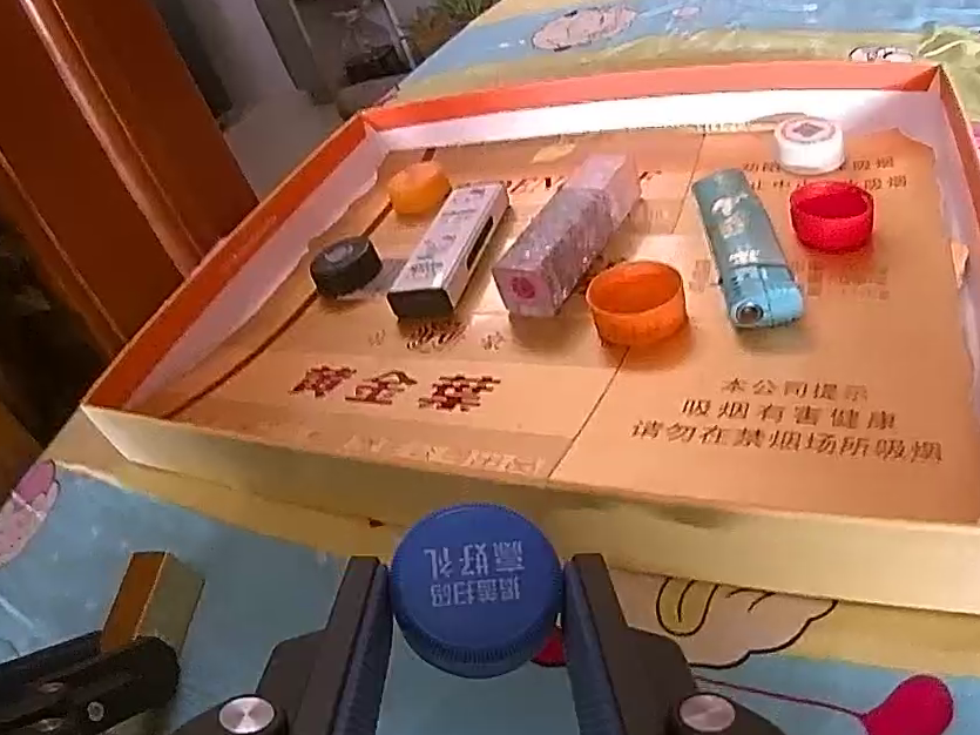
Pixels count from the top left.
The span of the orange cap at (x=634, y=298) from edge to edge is 3.0 cm.
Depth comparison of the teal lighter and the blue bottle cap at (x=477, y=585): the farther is the teal lighter.
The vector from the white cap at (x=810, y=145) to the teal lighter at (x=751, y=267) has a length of 8.7 cm.
